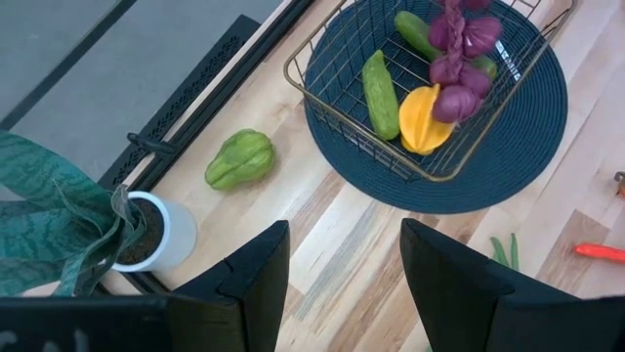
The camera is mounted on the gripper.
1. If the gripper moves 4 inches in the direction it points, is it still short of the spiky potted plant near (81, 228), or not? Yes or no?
yes
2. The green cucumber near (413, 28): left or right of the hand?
Easy: right.
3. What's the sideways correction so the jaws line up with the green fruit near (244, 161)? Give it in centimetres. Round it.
That's 10 centimetres to the left.
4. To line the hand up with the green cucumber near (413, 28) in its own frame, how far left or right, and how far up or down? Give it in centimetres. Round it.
Shift 13 centimetres to the right and 11 centimetres up.
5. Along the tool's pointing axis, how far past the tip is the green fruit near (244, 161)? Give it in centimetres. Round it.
30 centimetres.
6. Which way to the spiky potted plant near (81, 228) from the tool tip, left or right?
Left, I think.
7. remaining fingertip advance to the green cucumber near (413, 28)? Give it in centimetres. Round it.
The green cucumber near (413, 28) is 41 centimetres ahead.
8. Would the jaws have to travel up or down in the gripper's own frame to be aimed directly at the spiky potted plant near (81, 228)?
Move the gripper down.
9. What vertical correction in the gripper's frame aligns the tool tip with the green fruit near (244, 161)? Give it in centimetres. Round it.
The gripper's vertical error to the green fruit near (244, 161), expressed in its own frame, is 6 centimetres down.
